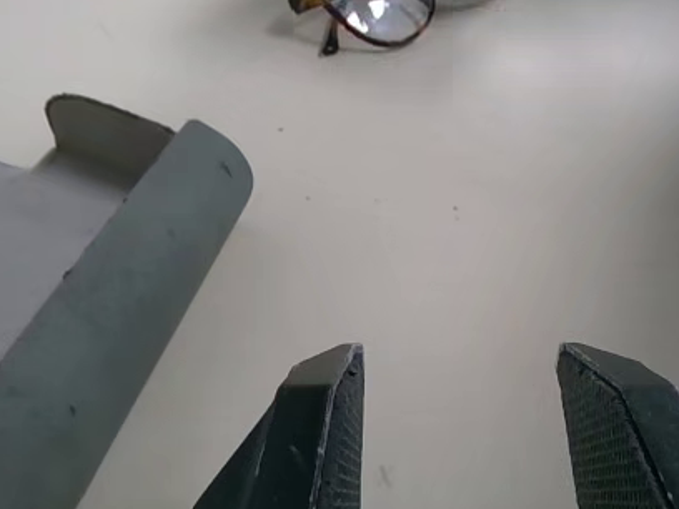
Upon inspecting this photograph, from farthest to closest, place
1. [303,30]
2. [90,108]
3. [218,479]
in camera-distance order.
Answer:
[303,30] > [90,108] > [218,479]

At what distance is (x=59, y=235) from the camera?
7.51 inches

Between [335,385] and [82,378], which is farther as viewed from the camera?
[82,378]

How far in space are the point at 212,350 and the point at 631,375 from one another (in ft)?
0.36

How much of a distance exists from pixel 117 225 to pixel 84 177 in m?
0.06

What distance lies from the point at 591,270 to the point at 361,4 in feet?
0.48

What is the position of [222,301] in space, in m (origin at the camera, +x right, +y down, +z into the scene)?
(-0.030, 0.013, 0.176)

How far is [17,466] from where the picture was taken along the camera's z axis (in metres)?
0.12

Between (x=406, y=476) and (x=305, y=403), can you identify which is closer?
(x=305, y=403)

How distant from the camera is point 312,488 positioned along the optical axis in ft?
0.21

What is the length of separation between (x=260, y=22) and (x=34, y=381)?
18.8cm

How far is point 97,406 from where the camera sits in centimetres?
14.0

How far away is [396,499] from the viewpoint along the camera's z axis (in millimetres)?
129

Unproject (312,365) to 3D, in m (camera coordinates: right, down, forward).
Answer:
(-0.004, 0.016, 0.097)

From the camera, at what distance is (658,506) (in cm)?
5.9

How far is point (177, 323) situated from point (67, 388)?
0.109 ft

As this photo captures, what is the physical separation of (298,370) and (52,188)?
0.14m

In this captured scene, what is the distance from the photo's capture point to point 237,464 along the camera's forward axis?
0.238 feet

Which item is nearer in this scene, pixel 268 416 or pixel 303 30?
pixel 268 416

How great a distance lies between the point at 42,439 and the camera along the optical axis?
0.13 m

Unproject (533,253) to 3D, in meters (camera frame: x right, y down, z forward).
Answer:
(0.056, 0.000, 0.187)

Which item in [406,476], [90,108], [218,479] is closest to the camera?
[218,479]

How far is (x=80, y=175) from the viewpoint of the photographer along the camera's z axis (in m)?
0.20
